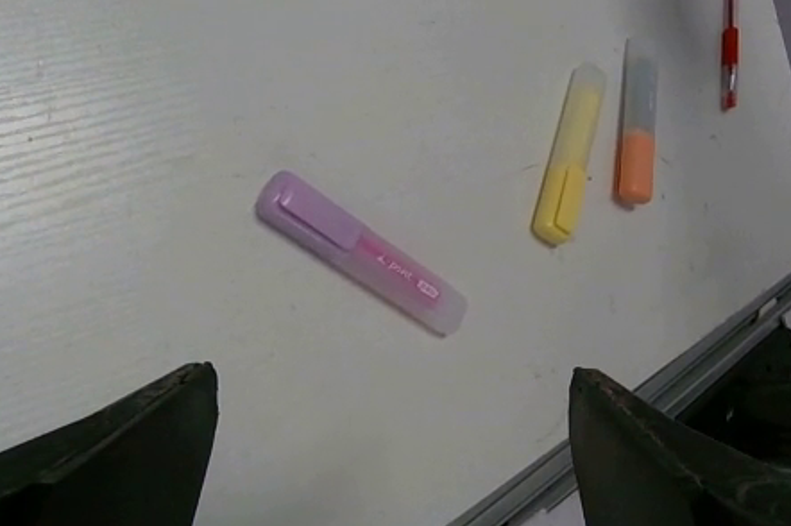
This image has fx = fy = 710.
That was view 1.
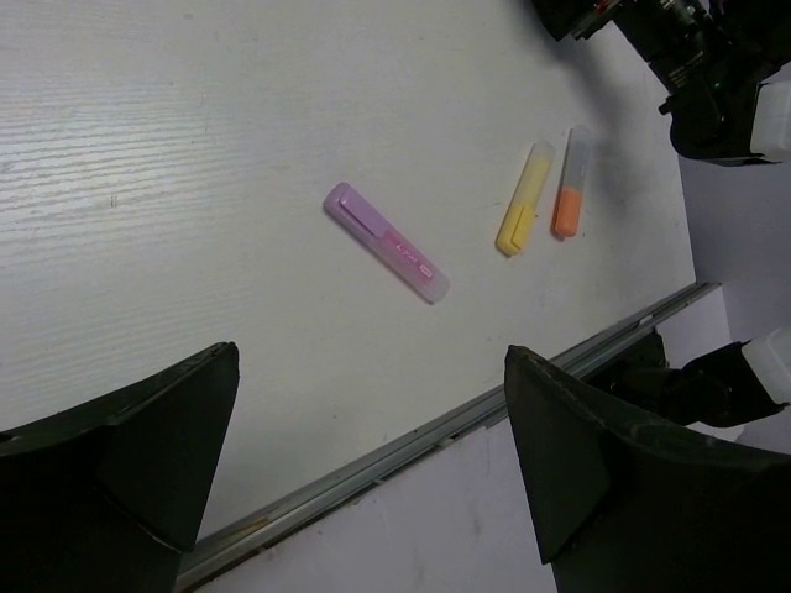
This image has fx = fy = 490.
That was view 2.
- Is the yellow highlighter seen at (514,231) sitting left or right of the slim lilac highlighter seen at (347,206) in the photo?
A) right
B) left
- A)
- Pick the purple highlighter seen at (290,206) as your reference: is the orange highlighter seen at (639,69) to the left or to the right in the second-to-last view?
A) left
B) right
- B)
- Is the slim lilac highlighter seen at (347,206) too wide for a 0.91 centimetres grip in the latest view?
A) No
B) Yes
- B)
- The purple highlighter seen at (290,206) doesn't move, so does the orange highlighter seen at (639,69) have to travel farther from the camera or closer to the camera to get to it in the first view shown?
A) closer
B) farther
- A)
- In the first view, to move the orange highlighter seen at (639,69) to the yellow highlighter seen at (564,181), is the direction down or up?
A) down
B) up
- A)
